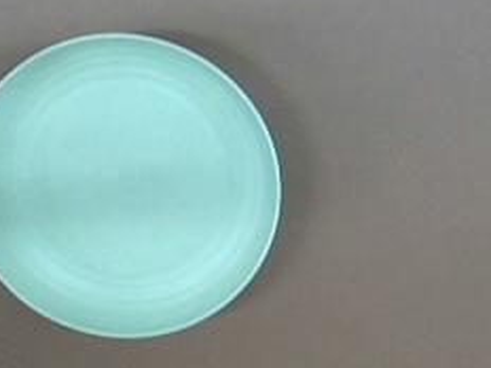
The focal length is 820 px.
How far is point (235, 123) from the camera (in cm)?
57.4
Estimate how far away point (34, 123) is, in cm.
58.1
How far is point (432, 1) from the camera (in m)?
0.56
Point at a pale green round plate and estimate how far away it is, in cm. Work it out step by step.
Position in the image: (119, 166)
Opposite edges: (10, 74), (233, 297)
Size in pixels = sqrt((233 - 10)^2 + (297 - 74)^2) = 315 px
Actual size: about 22.2 cm
Depth = focal length * actual size / size in pixels = 820 * 22.2 / 315 = 57.8 cm
